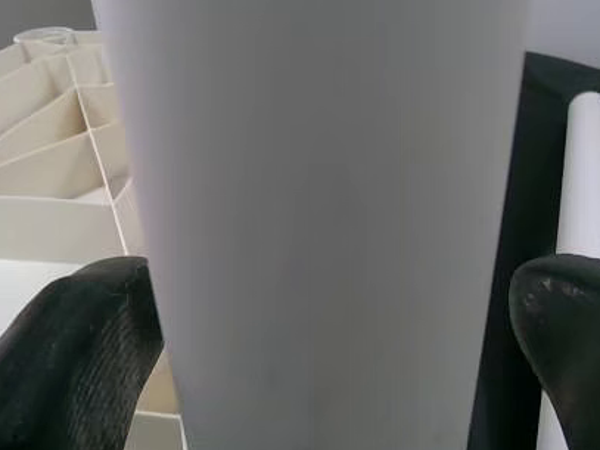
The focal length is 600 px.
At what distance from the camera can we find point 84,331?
0.224 feet

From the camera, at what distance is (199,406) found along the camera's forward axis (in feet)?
0.22

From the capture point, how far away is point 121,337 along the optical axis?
0.242ft

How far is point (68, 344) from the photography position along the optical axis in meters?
0.07

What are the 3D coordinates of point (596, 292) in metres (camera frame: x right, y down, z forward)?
(0.040, 0.009, 0.080)

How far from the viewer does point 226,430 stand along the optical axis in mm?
65

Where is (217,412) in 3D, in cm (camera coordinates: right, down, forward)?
(-0.9, 2.1, 6.5)

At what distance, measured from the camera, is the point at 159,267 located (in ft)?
0.21

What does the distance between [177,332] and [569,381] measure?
0.172ft

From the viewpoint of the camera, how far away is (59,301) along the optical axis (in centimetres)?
7.3

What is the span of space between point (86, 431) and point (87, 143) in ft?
0.89

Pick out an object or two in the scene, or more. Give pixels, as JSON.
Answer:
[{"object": "leg", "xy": [322, 176]}]

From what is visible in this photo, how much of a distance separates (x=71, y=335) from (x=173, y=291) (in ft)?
0.04

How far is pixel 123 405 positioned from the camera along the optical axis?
0.241ft
